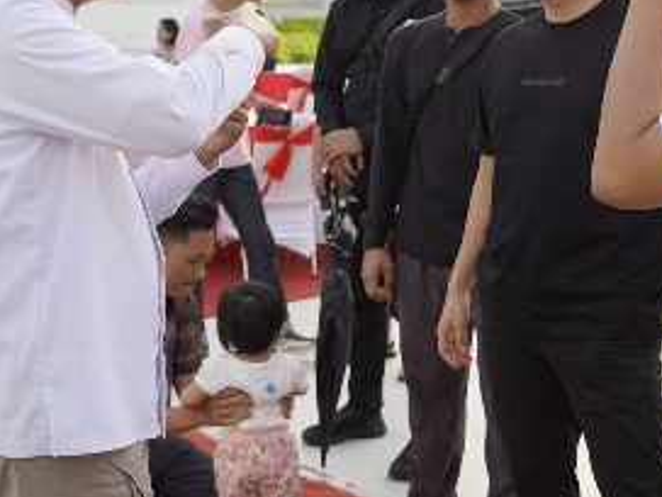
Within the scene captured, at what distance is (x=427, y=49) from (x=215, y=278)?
4233mm

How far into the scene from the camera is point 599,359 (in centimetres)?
264

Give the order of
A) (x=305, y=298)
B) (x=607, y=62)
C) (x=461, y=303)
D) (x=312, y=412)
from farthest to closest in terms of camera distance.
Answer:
(x=305, y=298), (x=312, y=412), (x=461, y=303), (x=607, y=62)

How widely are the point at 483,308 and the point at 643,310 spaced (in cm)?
39

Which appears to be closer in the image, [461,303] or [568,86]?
[568,86]

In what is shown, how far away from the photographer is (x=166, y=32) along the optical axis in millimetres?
12366

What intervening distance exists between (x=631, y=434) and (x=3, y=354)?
4.56 feet

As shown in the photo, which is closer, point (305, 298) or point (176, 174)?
point (176, 174)

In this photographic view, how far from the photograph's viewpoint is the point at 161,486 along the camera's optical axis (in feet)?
13.1

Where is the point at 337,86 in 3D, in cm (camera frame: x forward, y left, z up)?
(503, -3, 71)

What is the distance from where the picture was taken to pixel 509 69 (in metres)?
2.80

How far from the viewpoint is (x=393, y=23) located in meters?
4.65

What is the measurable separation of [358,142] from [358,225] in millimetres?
340

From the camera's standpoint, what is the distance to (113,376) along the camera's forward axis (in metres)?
2.13

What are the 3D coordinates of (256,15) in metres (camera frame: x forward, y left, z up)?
(2.46, 0.16, 0.50)

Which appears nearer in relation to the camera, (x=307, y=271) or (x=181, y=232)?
(x=181, y=232)

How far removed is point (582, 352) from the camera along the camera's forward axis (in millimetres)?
2655

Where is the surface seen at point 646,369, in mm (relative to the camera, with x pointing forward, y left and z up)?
(2672, -705, -268)

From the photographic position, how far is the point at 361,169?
471 cm

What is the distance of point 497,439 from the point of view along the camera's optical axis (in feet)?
11.8

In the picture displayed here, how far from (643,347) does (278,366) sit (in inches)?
46.8

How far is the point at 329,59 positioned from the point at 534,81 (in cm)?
237

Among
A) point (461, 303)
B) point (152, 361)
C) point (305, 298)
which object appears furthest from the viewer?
point (305, 298)
